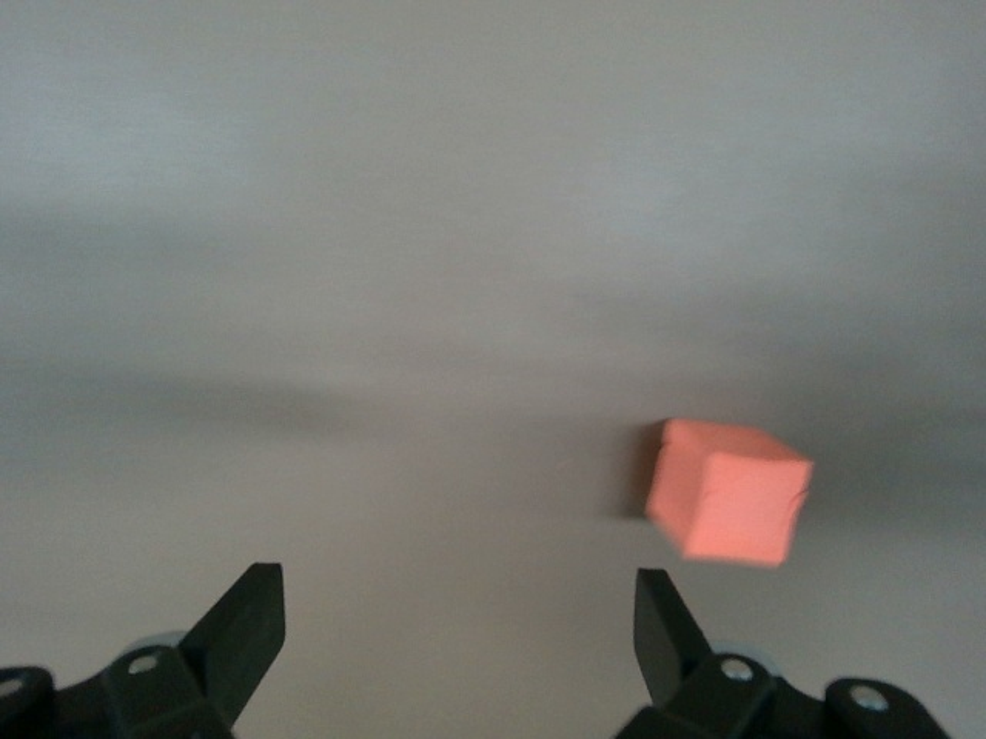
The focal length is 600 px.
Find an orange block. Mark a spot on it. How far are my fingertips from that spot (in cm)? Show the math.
Where the fingertips would meet: pixel (460, 601), depth ≈ 16.4 cm
Orange block: pixel (731, 488), depth ≈ 31.0 cm
Ahead = object depth − fingertip depth = 31.0 − 16.4 = 14.6 cm
Right of the fingertips ≈ 13.2 cm
Down from the fingertips ≈ -0.4 cm
Distance = √(ahead² + right² + down²) = √(14.6² + 13.2² + (-0.4)²) = 19.7 cm
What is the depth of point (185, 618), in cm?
36.8
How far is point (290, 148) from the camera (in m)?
0.315
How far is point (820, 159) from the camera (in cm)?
34.1
